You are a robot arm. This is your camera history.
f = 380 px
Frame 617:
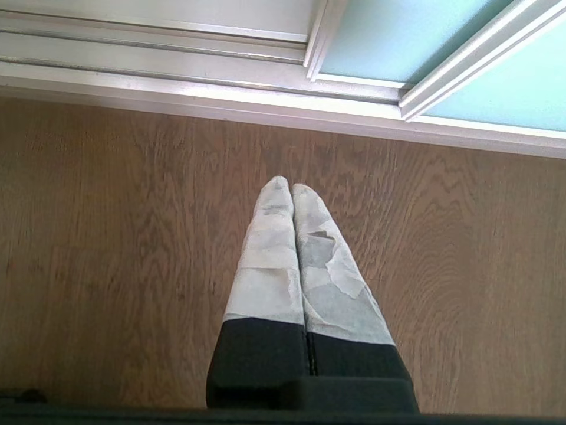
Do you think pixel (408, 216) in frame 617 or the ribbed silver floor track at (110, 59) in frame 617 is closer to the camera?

ribbed silver floor track at (110, 59) in frame 617

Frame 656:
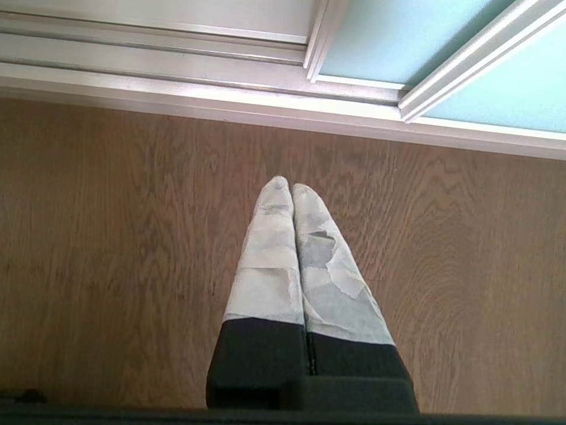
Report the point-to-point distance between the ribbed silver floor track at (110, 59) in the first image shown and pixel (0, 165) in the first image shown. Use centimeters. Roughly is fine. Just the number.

25

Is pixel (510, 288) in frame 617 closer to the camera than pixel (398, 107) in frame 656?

No.

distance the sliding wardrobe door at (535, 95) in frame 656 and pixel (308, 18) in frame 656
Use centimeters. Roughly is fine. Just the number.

30

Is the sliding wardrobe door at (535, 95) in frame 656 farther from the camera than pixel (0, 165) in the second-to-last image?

No.

